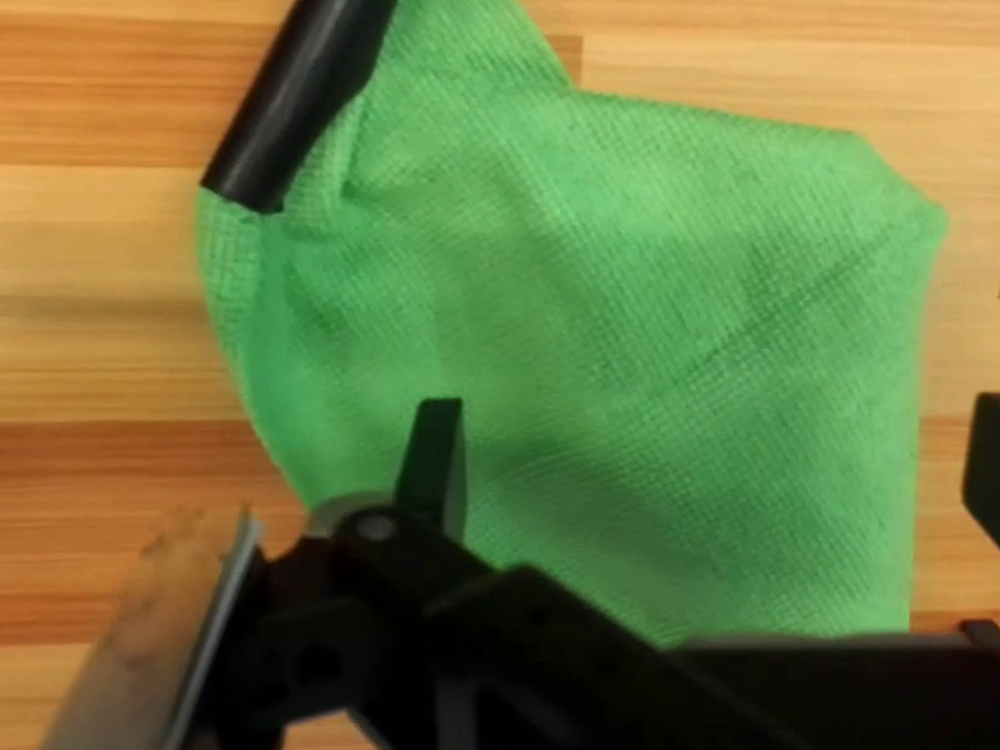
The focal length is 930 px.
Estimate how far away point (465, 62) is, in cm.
18.9
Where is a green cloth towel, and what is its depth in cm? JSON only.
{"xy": [622, 267], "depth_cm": 19.3}
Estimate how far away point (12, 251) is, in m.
0.204
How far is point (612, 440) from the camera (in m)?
0.201
